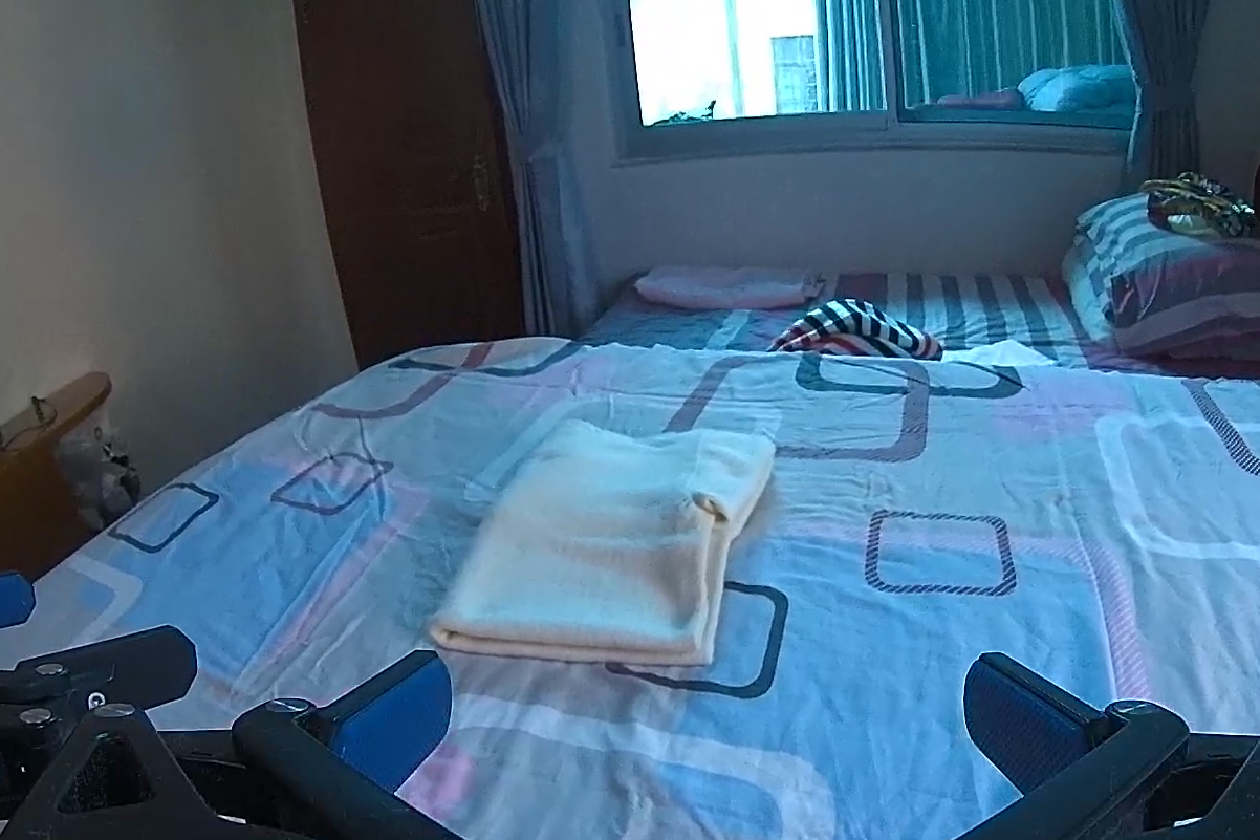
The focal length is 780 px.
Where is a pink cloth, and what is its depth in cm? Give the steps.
Position in the image: (685, 286)
Opposite edges: (634, 287), (822, 287)
Size in the image = 822 − 634 = 188 px
Actual size ≈ 51.3 cm
Depth = focal length × actual size / size in the image = 780 × 51.3 / 188 = 212.8 cm
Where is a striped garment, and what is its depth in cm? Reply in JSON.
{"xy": [842, 324], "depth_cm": 132.9}
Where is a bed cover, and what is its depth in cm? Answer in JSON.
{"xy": [1225, 552], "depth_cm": 49.3}
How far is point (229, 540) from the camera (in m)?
0.597
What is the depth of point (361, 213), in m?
2.533
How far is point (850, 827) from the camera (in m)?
0.338
